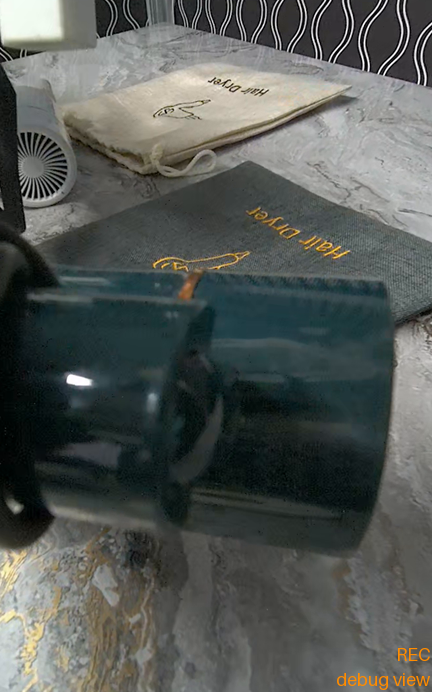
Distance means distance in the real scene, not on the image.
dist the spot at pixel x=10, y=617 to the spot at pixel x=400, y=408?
About 190mm

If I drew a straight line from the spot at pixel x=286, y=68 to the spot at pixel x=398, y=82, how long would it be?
About 132mm

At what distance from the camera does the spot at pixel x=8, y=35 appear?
About 183mm

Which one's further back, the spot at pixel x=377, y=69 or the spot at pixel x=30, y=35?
The spot at pixel x=377, y=69

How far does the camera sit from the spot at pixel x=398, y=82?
About 563mm

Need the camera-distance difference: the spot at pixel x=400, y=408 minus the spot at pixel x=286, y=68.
About -383mm

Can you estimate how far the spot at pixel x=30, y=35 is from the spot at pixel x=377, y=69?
About 562mm

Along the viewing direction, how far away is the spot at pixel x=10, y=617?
About 157mm

